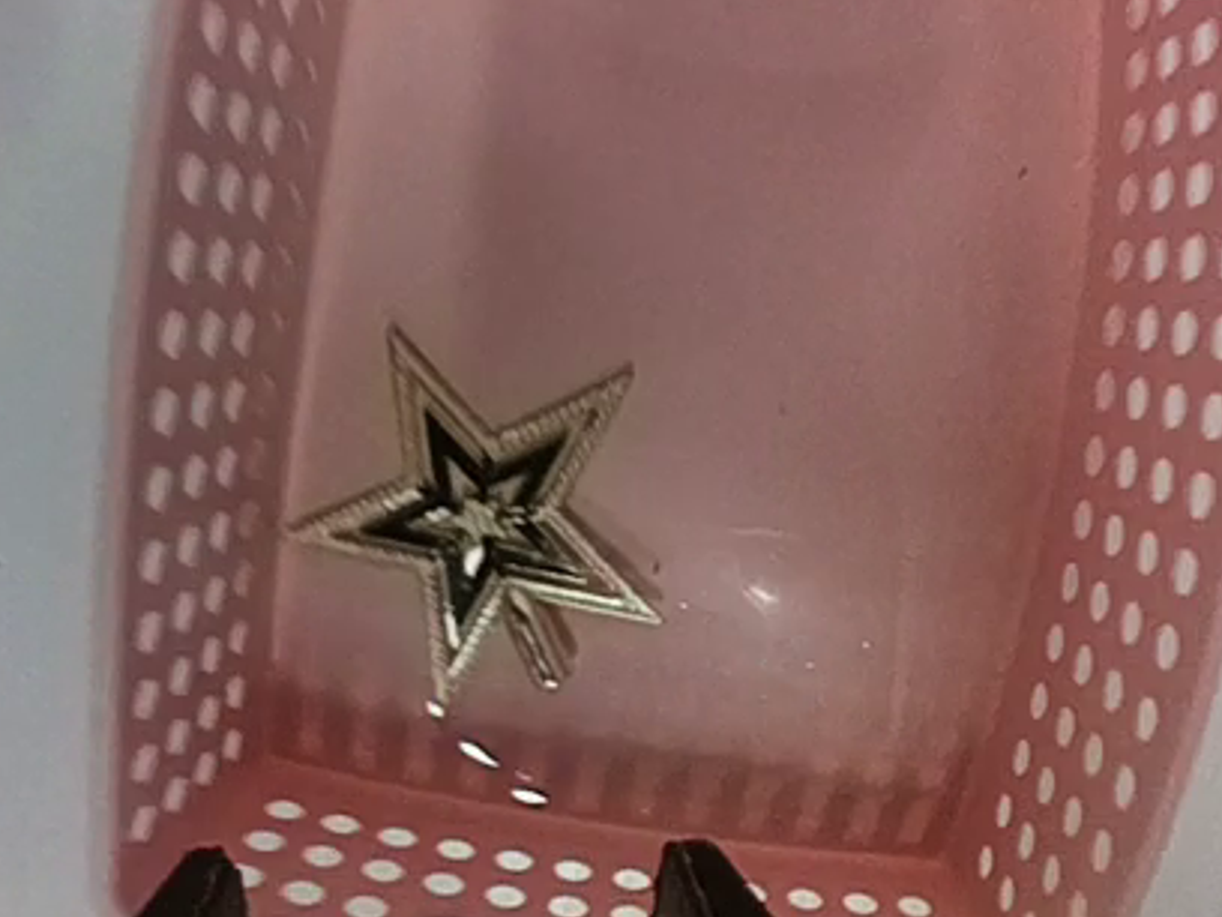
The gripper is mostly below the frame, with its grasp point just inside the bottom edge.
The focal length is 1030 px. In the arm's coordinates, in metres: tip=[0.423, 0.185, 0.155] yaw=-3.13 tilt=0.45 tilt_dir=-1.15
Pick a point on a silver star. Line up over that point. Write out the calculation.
Silver star: at (474, 513)
Where the gripper would land: (572, 555)
Error right in the picture ≈ -0.024 m
Error up in the picture ≈ 0.010 m
Picture right, in the arm's axes = (cos(yaw), sin(yaw)) = (cos(-3.13), sin(-3.13)) = (-1.000, -0.012)
Picture up, in the arm's axes = (-sin(yaw), cos(yaw)) = (0.012, -1.000)
Move = error right × picture right + error up × picture up = -0.024 × (-1.000, -0.012) + 0.010 × (0.012, -1.000) = (0.024, -0.010) m
Goal = tip + move = (0.423, 0.185) + (0.024, -0.010) = (0.447, 0.175) m
Distance to move = √(0.024² + (-0.010)²) = 0.026 m
Lined up to begin with (within 0.02 m)? 0.026 ≥ 0.02, so no
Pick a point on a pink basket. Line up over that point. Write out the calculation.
Pink basket: at (795, 55)
Where the gripper would land: (572, 555)
Error right in the picture ≈ 0.055 m
Error up in the picture ≈ 0.120 m
Picture right, in the arm's axes = (cos(yaw), sin(yaw)) = (cos(-3.13), sin(-3.13)) = (-1.000, -0.012)
Picture up, in the arm's axes = (-sin(yaw), cos(yaw)) = (0.012, -1.000)
Move = error right × picture right + error up × picture up = 0.055 × (-1.000, -0.012) + 0.120 × (0.012, -1.000) = (-0.054, -0.121) m
Goal = tip + move = (0.423, 0.185) + (-0.054, -0.121) = (0.369, 0.064) m
Distance to move = √((-0.054)² + (-0.121)²) = 0.133 m
Lined up to begin with (within 0.02 m)? 0.133 ≥ 0.02, so no
